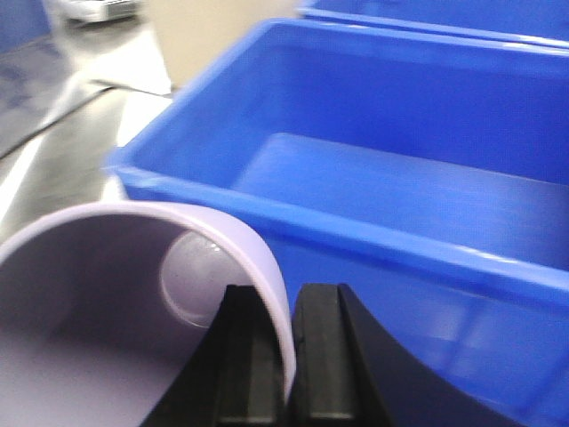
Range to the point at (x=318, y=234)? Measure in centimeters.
About 25.9 centimeters

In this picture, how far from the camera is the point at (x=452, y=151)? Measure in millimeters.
About 539 millimeters

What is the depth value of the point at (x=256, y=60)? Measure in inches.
About 19.7 inches

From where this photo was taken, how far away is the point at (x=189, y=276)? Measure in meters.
About 0.182 meters

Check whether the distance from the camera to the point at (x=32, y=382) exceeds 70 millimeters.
Yes

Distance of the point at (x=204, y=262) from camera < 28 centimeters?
Yes

